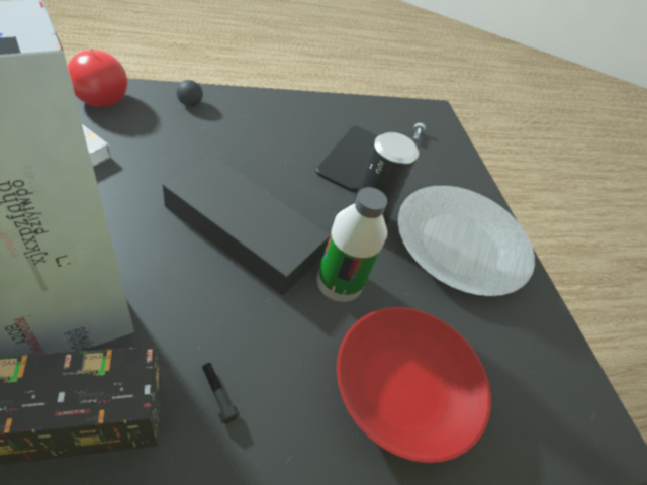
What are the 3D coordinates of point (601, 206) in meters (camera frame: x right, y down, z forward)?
(1.082, -0.140, 1.781)

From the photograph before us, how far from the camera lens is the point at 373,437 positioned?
0.413 meters

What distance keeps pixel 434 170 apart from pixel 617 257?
1236mm

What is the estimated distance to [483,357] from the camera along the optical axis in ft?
1.736

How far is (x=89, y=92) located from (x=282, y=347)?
0.447 metres

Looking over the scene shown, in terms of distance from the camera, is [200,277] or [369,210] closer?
[369,210]

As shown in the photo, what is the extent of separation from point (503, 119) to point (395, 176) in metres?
1.753

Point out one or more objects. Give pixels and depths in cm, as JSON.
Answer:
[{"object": "phone", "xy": [348, 159], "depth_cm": 69.7}, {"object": "bolt", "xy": [220, 396], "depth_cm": 43.0}, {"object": "can", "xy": [389, 168], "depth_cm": 52.5}, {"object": "bottle", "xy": [353, 247], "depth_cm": 46.3}]

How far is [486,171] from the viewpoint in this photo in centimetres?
76.0

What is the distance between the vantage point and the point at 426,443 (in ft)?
1.443

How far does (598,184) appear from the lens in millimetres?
1876

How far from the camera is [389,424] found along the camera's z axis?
453mm

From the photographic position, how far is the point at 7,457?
0.363m

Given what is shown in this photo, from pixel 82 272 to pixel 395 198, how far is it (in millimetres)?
357

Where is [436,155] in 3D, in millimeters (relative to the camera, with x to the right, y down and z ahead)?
(188, -146, 761)

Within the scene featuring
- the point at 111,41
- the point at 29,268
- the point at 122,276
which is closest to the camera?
the point at 29,268

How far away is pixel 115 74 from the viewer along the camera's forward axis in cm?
63.8

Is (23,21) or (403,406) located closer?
(23,21)
